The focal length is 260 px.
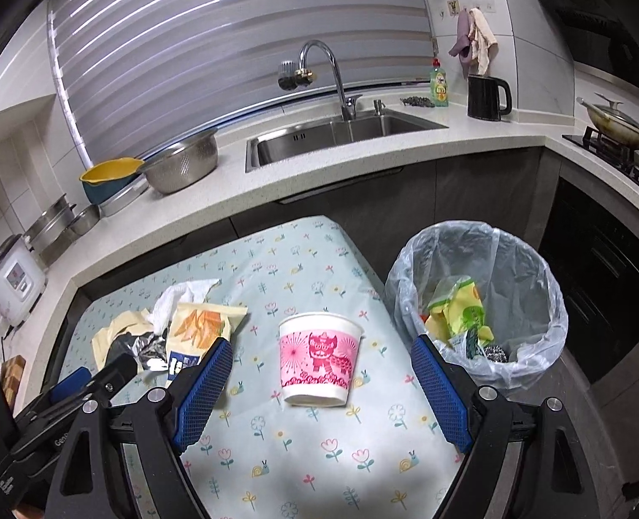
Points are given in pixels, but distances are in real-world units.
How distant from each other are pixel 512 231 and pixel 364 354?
913 millimetres

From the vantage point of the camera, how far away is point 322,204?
1.859 feet

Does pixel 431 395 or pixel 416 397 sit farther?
pixel 416 397

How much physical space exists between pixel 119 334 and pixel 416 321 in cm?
42.7

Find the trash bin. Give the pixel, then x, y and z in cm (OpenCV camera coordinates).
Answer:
(519,284), at (33.2, 3.7, 34.1)

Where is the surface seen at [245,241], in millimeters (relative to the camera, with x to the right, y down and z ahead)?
(-140, -35, 480)

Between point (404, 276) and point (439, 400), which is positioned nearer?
point (439, 400)

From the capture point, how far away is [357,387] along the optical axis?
23.2cm

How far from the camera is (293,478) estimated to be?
0.172 metres

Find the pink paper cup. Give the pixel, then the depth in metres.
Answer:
(318, 358), 0.221 metres

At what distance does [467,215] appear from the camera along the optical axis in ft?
2.287

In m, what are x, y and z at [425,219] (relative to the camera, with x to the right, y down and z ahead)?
(0.288, -0.111, 0.666)

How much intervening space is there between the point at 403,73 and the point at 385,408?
126.8cm

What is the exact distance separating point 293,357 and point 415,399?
124mm

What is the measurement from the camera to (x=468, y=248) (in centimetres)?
38.3

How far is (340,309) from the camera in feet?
1.025

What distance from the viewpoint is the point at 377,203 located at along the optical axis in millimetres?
601

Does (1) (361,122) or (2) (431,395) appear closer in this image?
(2) (431,395)

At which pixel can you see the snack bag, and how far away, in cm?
[202, 326], 29.4 cm

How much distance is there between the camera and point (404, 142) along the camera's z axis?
54.9 centimetres
